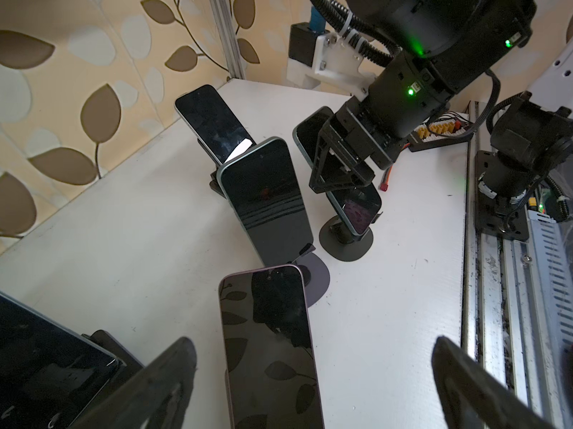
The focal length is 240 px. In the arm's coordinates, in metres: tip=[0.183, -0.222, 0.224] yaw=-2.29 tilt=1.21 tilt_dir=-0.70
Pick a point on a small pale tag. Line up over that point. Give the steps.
Small pale tag: at (418, 88)
Going straight down, the gripper lands at: (327, 409)
Offset right in the image ~ 0.086 m
Offset up in the image ~ 0.174 m
Image right, in the arm's axes = (cos(yaw), sin(yaw)) = (cos(-2.29), sin(-2.29)) = (-0.659, -0.752)
Image up, in the arm's axes = (-sin(yaw), cos(yaw)) = (0.752, -0.659)
Move = offset right * image right + offset up * image up = 0.086 * (-0.659, -0.752) + 0.174 * (0.752, -0.659) = (0.074, -0.179) m
Target = tip + move = (0.183, -0.222) + (0.074, -0.179) = (0.257, -0.401) m
Length of the move = sqrt(0.074**2 + (-0.179)**2) = 0.194 m
Lined up before moving (within 0.02 m)? 0.194 >= 0.02, so no
